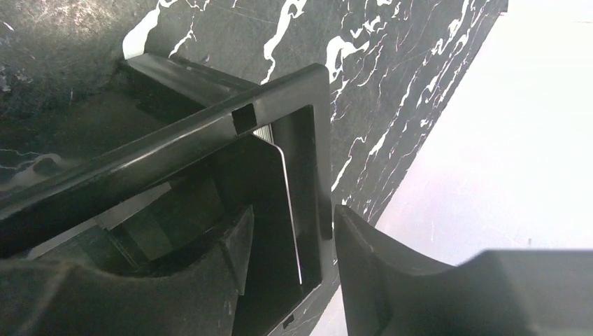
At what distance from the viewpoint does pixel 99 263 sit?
0.471ft

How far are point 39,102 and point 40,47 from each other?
0.063 feet

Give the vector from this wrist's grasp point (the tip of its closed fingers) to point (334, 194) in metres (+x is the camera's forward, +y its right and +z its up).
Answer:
(0.142, 0.038, -0.004)

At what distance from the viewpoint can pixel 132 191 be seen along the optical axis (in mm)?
75

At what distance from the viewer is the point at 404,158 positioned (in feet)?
1.243

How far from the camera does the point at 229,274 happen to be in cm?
9.1

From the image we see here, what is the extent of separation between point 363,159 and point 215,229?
22.1cm

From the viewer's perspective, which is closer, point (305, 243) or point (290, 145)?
point (290, 145)

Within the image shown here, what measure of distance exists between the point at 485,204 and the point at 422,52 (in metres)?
0.206

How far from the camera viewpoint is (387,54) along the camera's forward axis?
0.848ft

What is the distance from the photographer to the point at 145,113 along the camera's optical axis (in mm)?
123

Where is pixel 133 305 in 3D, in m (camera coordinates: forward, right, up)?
(0.044, -0.024, -0.020)

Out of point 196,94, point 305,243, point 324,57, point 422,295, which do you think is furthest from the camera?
point 324,57

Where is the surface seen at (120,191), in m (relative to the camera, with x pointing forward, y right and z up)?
(0.072, -0.042, -0.005)

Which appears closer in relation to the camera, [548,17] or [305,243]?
[305,243]

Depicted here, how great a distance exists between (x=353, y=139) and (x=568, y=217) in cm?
26.6

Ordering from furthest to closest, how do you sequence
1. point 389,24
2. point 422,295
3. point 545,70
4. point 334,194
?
1. point 545,70
2. point 334,194
3. point 389,24
4. point 422,295

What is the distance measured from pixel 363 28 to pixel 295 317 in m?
0.299

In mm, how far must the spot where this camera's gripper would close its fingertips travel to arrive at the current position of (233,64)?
82

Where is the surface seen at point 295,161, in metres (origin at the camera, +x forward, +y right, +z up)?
(0.120, -0.001, 0.004)

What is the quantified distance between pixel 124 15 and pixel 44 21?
26 mm

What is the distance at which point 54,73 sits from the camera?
0.110 m

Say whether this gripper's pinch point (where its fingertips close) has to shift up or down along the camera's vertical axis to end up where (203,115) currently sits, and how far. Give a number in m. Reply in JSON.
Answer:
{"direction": "up", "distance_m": 0.034}

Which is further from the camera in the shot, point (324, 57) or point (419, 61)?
point (419, 61)

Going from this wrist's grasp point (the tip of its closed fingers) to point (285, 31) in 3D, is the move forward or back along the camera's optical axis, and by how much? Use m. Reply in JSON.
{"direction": "forward", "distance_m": 0.026}

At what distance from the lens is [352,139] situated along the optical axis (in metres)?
0.274

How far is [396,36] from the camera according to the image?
25.8 centimetres
